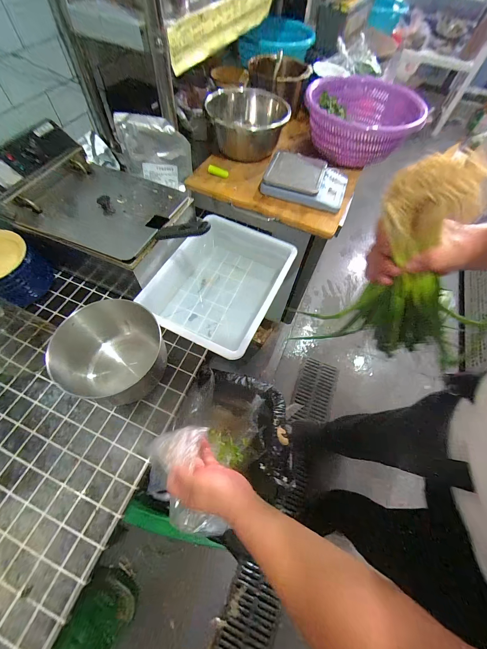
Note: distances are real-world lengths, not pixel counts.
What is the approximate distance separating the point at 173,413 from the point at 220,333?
0.696 feet

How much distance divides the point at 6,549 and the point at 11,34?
38.99 inches

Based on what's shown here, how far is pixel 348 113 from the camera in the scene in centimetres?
89.0

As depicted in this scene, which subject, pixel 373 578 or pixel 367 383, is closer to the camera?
pixel 373 578

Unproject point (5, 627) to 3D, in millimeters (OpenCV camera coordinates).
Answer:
(-364, 465, 395)

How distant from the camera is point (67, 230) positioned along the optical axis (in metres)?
0.580

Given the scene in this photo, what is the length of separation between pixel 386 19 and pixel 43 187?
82.24 inches

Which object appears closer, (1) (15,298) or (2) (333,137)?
(1) (15,298)

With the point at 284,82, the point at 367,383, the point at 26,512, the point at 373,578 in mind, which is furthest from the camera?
the point at 367,383

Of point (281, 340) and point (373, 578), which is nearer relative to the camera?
point (373, 578)

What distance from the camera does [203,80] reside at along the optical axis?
2.869 feet

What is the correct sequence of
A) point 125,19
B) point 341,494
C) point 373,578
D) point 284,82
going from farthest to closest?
point 341,494
point 284,82
point 125,19
point 373,578

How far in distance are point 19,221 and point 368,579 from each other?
2.861 feet

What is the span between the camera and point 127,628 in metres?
0.804

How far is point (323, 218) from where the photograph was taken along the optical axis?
700mm

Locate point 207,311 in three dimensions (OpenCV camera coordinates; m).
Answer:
(-0.094, -0.034, 0.664)

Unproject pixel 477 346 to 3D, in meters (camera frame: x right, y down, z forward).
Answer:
(0.365, 0.034, 0.402)

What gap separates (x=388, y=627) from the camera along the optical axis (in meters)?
0.241

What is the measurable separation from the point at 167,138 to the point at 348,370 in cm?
126.3

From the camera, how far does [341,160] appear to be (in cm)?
79.5

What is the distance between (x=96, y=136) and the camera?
75.5 centimetres

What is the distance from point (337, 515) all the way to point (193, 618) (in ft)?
1.983

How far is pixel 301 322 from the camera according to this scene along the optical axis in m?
1.522
